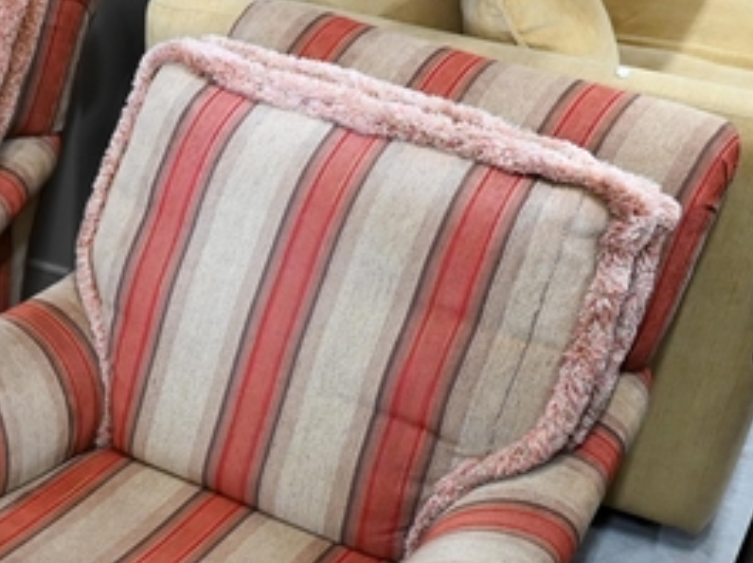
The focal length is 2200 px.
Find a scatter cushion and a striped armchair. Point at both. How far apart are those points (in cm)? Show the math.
Scatter cushion: pixel (350, 288), depth: about 227.7 cm
Striped armchair: pixel (231, 507), depth: about 239.3 cm
Offset in the image plane: about 25.5 cm
Depth offset = 239.3 - 227.7 = 11.6 cm
Distance = sqrt(offset in the image plane^2 + depth offset^2) = sqrt(25.5^2 + 11.6^2) = 28.0 cm
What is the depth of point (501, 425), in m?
2.227
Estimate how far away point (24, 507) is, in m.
2.374
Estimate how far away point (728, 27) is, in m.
3.239
